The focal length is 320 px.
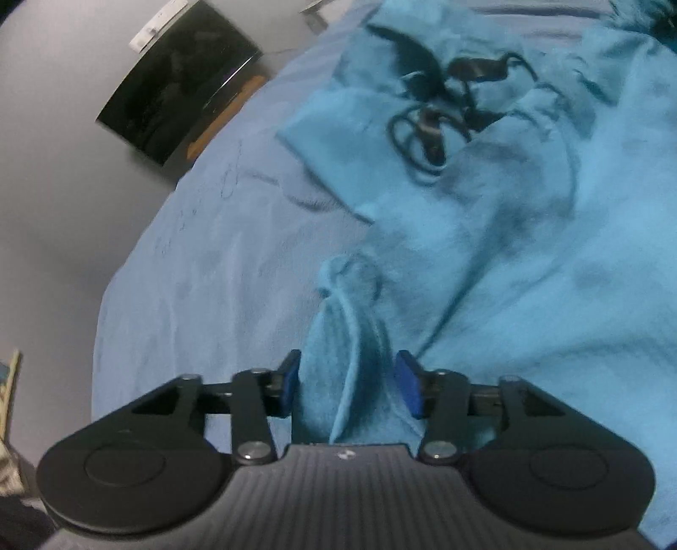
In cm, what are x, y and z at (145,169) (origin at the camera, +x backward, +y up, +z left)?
(-143.6, 62.1, 110.3)

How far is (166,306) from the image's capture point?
452 millimetres

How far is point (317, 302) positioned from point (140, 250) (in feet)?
2.205

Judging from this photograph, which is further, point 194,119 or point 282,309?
point 194,119

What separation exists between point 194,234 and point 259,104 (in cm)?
35.6

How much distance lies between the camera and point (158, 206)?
159.7 cm

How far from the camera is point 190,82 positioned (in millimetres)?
1141

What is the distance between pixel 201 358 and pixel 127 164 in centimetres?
163.0

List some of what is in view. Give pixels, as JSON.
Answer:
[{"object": "blue fleece blanket", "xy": [437, 275]}]

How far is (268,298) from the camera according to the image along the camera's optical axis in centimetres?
31.4

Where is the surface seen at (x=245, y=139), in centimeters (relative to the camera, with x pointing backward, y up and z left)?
(-55.6, 27.8, 19.1)

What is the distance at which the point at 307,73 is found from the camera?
561 mm

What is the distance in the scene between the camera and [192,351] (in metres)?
0.353

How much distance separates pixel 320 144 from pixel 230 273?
0.194m

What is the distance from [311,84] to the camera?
20.32 inches

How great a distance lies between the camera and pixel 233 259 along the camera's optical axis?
38.5 cm

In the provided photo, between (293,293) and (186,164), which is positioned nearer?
(293,293)

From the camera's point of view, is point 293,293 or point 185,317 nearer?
point 293,293
